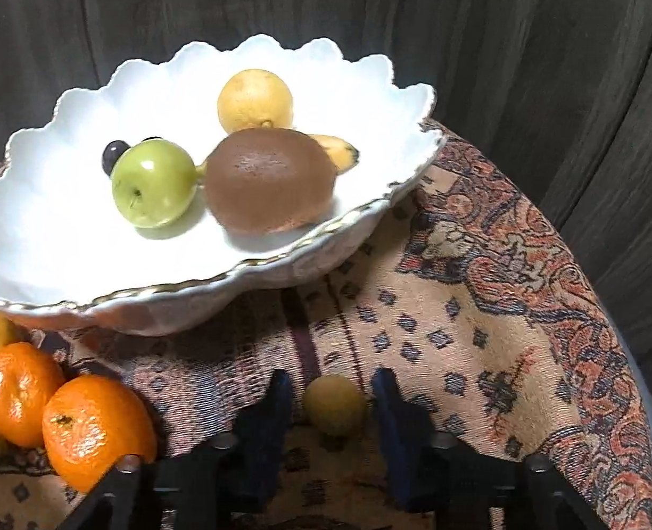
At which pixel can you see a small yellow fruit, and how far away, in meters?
[335,404], 0.104 meters

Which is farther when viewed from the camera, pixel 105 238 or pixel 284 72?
pixel 284 72

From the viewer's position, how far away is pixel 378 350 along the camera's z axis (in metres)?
0.133

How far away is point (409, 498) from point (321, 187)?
4.74 inches

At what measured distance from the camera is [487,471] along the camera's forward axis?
0.062 m

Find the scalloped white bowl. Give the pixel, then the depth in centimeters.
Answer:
(61, 224), 16.3 centimeters

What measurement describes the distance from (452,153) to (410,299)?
0.438ft

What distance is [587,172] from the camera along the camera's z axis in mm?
200

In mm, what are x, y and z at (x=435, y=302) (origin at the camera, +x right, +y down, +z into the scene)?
(51, 17, 147)

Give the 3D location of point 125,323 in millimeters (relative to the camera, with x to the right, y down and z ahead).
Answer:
(-58, 16, 81)

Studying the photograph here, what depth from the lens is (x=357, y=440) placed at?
0.358 ft

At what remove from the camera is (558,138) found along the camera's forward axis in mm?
219

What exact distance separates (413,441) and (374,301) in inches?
3.14

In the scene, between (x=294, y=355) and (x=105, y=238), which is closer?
(x=294, y=355)

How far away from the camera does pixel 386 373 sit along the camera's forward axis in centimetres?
11.4

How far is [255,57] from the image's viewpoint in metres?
0.244

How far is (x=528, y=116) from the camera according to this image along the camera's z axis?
24.3 centimetres

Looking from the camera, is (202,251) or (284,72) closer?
(202,251)

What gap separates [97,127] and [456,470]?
0.310m

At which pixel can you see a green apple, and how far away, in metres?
(154, 184), 0.133 metres
